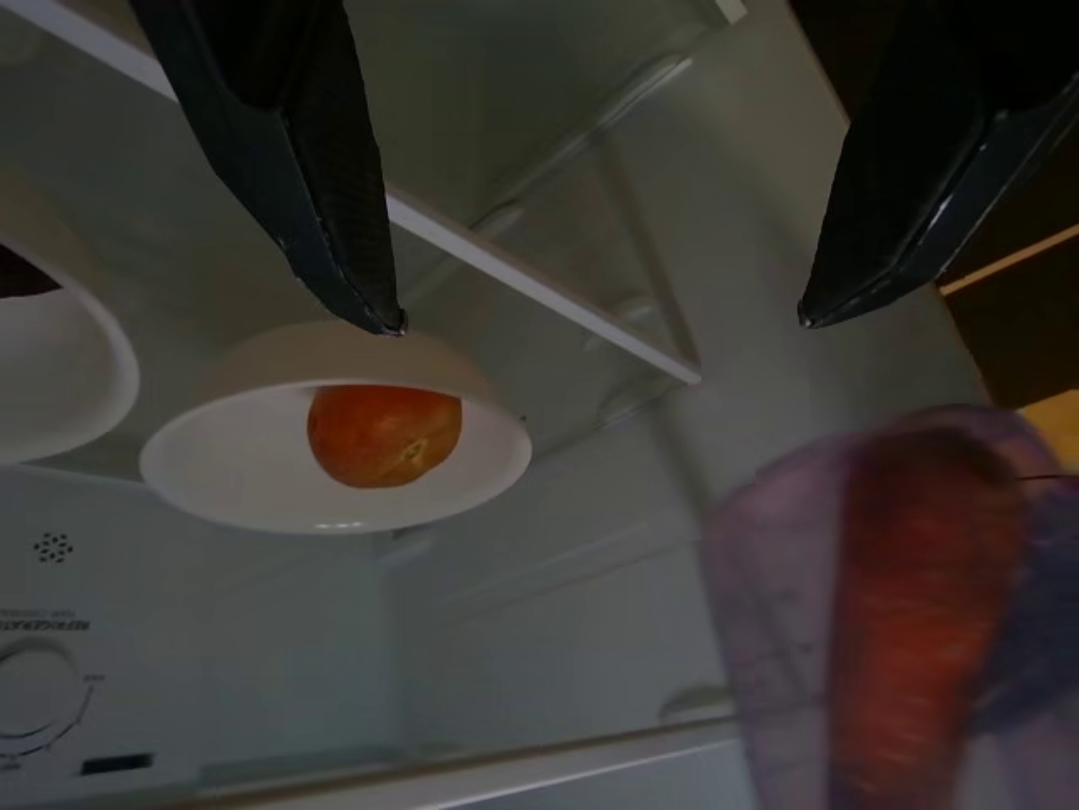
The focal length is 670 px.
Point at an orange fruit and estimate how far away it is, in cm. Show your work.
Position in the image: (383, 436)
Edges: (307, 437), (459, 437)
Apparent size = 459 - 307 = 152 px
Actual size ≈ 6.3 cm
Depth = focal length · actual size / apparent size = 670 · 6.3 / 152 = 27.8 cm
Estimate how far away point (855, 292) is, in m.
0.091
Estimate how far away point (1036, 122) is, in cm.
6.3
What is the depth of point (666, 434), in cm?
39.1
